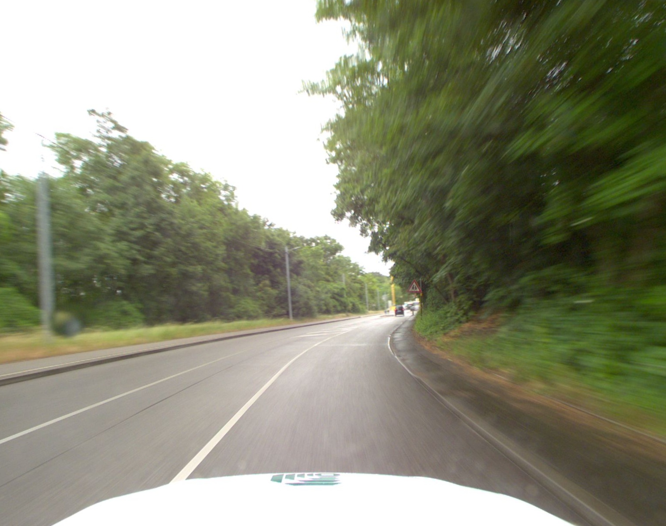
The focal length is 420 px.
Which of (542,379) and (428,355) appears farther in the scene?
(428,355)

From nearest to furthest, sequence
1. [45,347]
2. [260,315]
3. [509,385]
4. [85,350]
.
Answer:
1. [509,385]
2. [45,347]
3. [85,350]
4. [260,315]

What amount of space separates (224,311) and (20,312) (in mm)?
22840

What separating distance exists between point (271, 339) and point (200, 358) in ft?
29.7

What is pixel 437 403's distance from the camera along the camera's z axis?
708 centimetres

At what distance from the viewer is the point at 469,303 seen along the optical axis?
1906cm

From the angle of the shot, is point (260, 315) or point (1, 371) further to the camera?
point (260, 315)

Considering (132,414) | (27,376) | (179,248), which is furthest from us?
(179,248)

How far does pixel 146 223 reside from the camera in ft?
93.5

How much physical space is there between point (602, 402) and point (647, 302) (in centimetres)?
131

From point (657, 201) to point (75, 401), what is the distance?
9666 millimetres

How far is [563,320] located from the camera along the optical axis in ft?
26.6

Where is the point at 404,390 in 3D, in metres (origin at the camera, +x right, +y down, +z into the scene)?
(1.40, 2.52, 8.40)

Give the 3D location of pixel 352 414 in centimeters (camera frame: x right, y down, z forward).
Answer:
(28, 229, 634)

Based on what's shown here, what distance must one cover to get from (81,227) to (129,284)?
17.7 feet

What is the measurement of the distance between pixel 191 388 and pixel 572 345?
22.5 feet

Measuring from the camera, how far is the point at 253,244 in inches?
1774

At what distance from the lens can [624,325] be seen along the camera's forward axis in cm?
639

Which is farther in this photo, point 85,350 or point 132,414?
point 85,350

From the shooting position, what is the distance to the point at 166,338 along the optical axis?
23.0 metres

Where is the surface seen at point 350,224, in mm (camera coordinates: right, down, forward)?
(1054, -2582, 31296)

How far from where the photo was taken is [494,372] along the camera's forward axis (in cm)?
881

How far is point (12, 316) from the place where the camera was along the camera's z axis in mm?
18423
